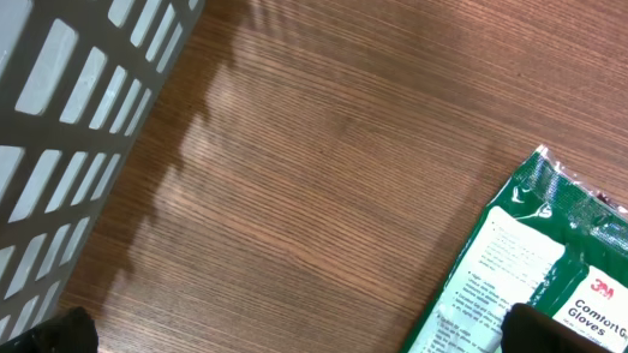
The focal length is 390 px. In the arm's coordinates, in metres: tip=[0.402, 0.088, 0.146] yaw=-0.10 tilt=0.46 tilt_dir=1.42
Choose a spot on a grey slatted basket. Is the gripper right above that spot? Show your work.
Grey slatted basket: pixel (47, 49)
Spot straight below the gripper: (292, 244)
Offset right in the picture: about -0.075 m
Offset up in the picture: about 0.075 m
Picture right, in the arm's axes = (cos(yaw), sin(yaw)) = (cos(-0.10), sin(-0.10)) = (0.995, -0.100)
Picture up, in the arm's axes = (-sin(yaw), cos(yaw)) = (0.100, 0.995)
Move = offset right * picture right + offset up * picture up = -0.075 * (0.995, -0.100) + 0.075 * (0.100, 0.995) = (-0.067, 0.082) m
Goal = tip + move = (0.402, 0.088) + (-0.067, 0.082) = (0.335, 0.170) m
Length of the move = sqrt((-0.067)^2 + 0.082^2) = 0.106 m
Lined up (within 0.02 m)? 0.106 >= 0.02, so no
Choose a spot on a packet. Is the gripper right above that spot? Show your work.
Packet: pixel (558, 253)
Spot straight below the gripper: (292, 244)
Offset right in the picture: about 0.168 m
Offset up in the picture: about -0.003 m
Picture right, in the arm's axes = (cos(yaw), sin(yaw)) = (cos(-0.10), sin(-0.10)) = (0.995, -0.100)
Picture up, in the arm's axes = (-sin(yaw), cos(yaw)) = (0.100, 0.995)
Move = offset right * picture right + offset up * picture up = 0.168 * (0.995, -0.100) + (-0.003) * (0.100, 0.995) = (0.167, -0.020) m
Goal = tip + move = (0.402, 0.088) + (0.167, -0.020) = (0.569, 0.068) m
Length of the move = sqrt(0.167^2 + (-0.020)^2) = 0.168 m
Lined up (within 0.02 m)? 0.168 >= 0.02, so no
